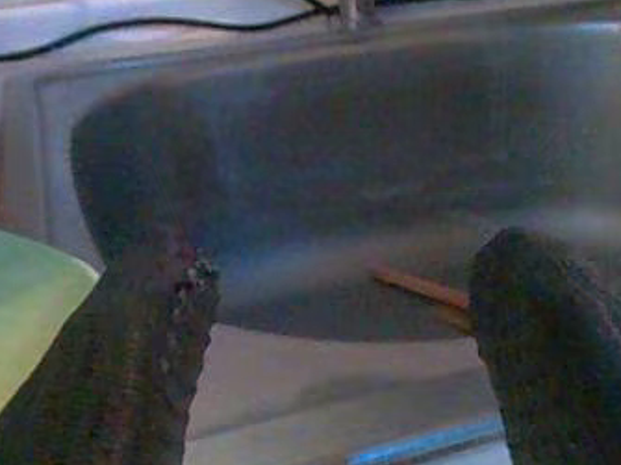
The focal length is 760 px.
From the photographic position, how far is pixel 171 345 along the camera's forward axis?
0.261 feet

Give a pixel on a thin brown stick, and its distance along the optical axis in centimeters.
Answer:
[419, 288], 54.6 centimeters

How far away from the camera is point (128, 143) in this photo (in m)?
0.46

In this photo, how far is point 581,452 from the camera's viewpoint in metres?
0.07

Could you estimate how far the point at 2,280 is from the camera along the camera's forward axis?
8.21 inches

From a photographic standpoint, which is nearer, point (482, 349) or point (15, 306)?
point (482, 349)

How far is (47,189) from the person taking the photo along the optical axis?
0.32m

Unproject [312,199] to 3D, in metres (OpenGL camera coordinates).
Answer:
(0.001, 0.025, -0.547)

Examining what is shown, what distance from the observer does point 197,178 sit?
0.50m

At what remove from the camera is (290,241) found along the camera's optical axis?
1.802 feet

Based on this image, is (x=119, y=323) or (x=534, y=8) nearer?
(x=119, y=323)

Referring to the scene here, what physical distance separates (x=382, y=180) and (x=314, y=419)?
0.40 metres

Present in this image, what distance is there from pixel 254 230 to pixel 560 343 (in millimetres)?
462

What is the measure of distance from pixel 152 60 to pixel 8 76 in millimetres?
95

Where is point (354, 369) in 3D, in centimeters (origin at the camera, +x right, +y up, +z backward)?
(1.1, -3.6, -19.8)

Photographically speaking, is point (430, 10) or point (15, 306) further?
point (430, 10)

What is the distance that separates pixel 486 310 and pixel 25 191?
26.3 cm

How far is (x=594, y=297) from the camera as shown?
0.08m
